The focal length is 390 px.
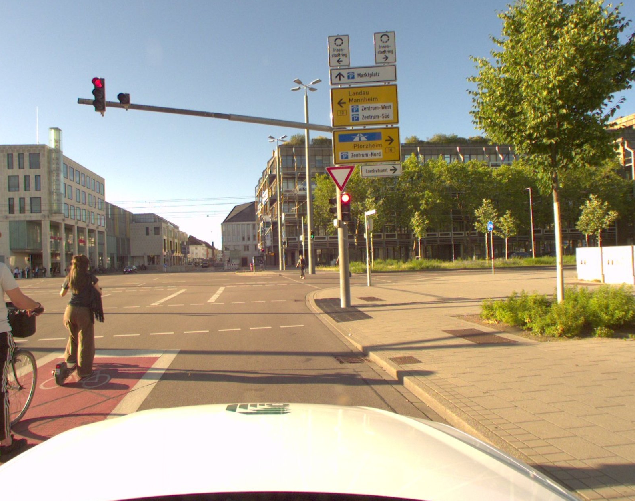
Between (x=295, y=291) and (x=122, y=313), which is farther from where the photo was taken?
(x=295, y=291)

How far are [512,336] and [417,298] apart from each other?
6.01m

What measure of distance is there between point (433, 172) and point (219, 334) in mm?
57604

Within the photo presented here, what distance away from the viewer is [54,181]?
185 ft

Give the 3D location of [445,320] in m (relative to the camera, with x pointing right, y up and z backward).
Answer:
(2.58, -1.45, -8.65)

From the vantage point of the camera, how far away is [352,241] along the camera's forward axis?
225ft

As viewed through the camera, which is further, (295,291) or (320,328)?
(295,291)

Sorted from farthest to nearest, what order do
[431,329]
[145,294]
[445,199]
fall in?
[445,199] → [145,294] → [431,329]

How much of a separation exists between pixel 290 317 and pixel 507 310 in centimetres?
454

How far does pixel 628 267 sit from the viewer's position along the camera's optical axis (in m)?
16.4

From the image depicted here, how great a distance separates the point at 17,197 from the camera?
2133 inches

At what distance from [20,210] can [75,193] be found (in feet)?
41.3

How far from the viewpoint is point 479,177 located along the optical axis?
61.5 m

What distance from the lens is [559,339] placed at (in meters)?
6.71

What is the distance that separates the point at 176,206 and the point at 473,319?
104 ft

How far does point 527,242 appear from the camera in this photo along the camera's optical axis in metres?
78.2

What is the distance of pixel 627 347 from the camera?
238 inches

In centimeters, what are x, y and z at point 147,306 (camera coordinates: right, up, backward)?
(-547, -179, -1170)

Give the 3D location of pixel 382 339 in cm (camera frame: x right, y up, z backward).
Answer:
(108, -155, -703)

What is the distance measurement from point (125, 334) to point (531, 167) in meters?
8.65

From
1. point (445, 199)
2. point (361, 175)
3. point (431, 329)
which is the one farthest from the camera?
point (445, 199)

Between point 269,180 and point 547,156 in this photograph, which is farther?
point 269,180

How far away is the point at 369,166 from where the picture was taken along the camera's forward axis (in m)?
11.5
